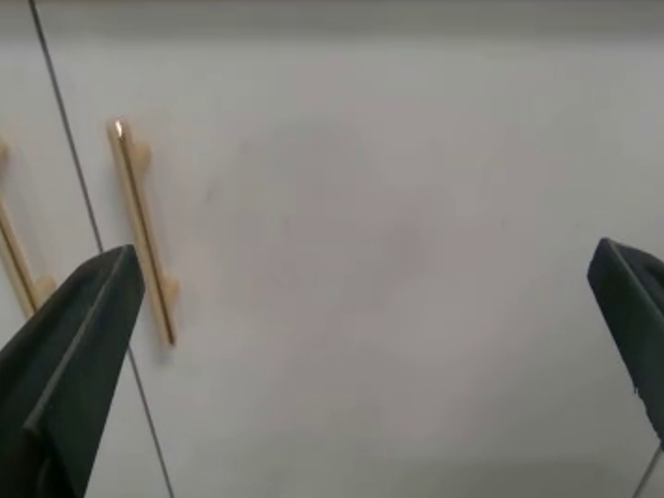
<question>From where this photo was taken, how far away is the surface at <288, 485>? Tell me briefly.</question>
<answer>Depth: 0.51 m.</answer>
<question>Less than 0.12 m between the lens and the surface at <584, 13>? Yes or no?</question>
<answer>No.</answer>
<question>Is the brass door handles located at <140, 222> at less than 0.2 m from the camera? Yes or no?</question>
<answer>No.</answer>
